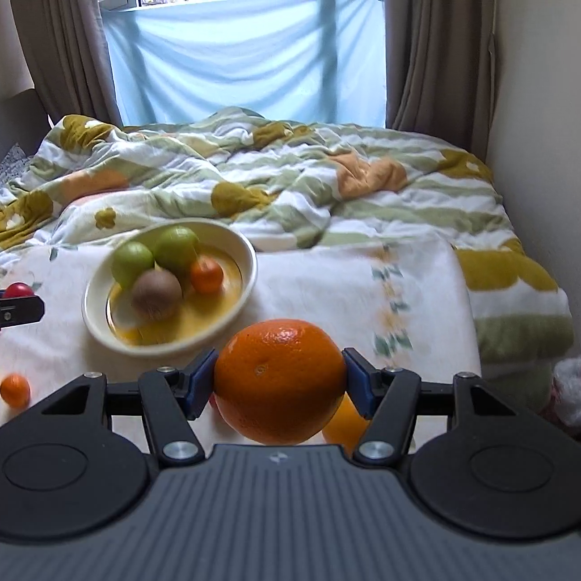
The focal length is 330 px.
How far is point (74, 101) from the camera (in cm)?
121.8
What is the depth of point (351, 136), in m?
1.06
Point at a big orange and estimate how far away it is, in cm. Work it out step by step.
Pixel: (281, 374)
Edge pixels: (214, 382), (345, 382)
Span in the image = 345 − 214 = 131 px
Actual span ≈ 4.7 cm
Distance from the camera = focal length × actual span / span in the image = 330 × 4.7 / 131 = 11.8 cm
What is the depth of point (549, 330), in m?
0.38
